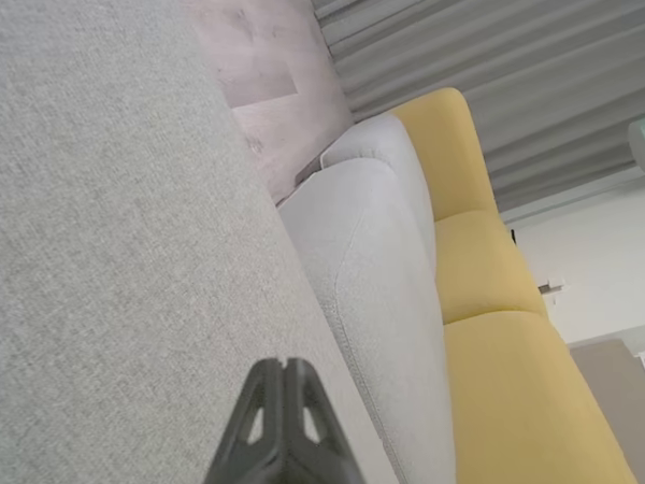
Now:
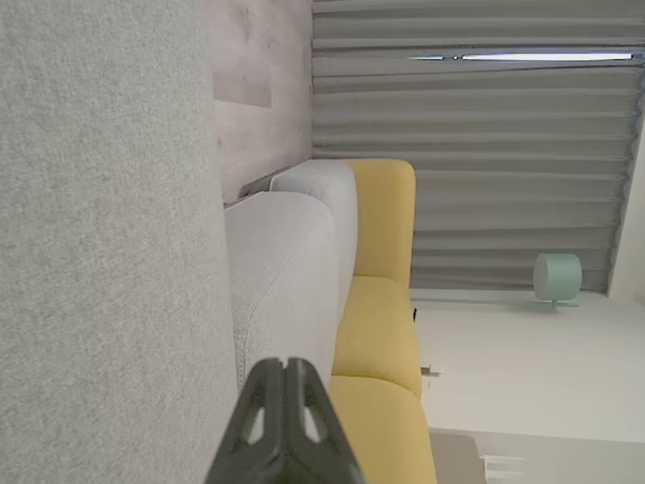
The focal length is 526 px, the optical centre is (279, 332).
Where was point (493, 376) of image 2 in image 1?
[621, 269]
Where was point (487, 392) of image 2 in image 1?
[619, 286]
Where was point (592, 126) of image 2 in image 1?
out of view
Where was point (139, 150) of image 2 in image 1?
[161, 150]
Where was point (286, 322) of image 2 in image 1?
[373, 280]
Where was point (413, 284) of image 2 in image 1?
[502, 206]
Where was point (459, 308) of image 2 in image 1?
[560, 212]
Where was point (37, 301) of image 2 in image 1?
[113, 293]
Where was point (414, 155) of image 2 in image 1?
[457, 78]
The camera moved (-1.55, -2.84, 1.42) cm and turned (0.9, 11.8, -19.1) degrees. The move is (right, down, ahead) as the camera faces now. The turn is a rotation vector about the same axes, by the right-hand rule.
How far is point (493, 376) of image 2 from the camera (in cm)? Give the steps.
Match in image 1: (621, 269)
Lens distortion: small
Without the rotation = (621, 269) rotated by (-0.9, -11.8, 19.1) degrees = (485, 370)
Shift in x = 485 − 493 = -8 px, too small to triangulate
Depth by eye ≈ 239.2 cm
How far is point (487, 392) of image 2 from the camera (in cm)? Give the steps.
Match in image 1: (619, 286)
Lens distortion: small
Without the rotation = (619, 286) rotated by (-0.9, -11.8, 19.1) degrees = (479, 384)
Shift in x = 479 − 487 = -8 px, too small to triangulate
Depth by eye ≈ 227.5 cm
